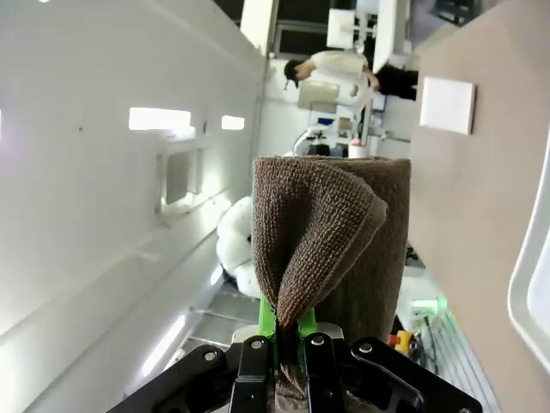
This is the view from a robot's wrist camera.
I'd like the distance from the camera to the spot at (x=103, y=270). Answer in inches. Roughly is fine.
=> 82 in
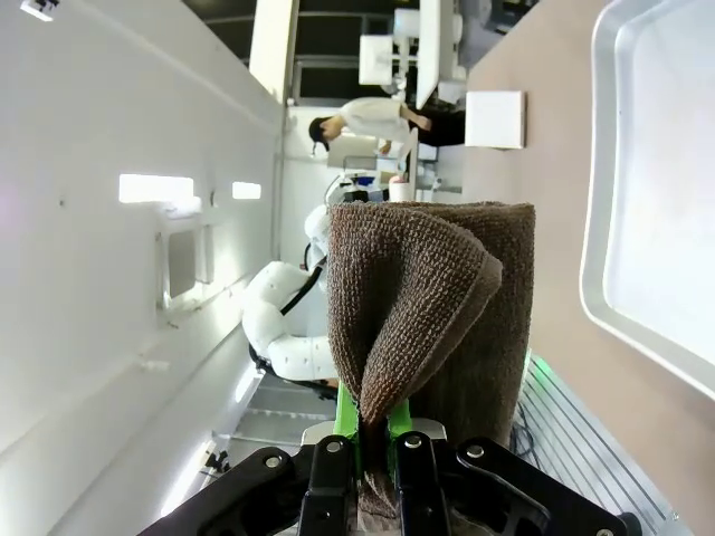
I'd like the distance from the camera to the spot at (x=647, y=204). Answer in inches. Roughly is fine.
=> 13 in
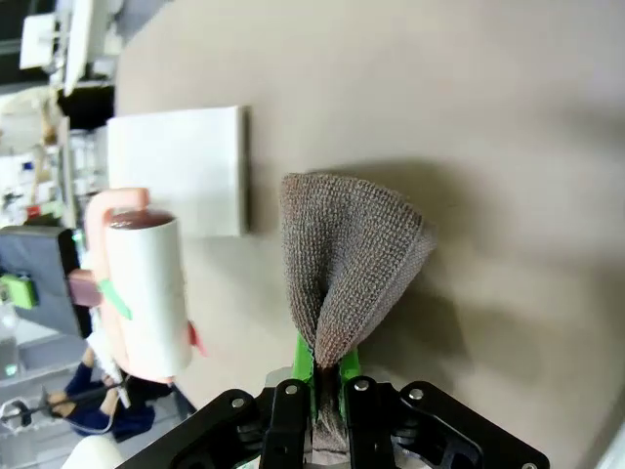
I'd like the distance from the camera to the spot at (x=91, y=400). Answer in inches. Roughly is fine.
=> 77 in
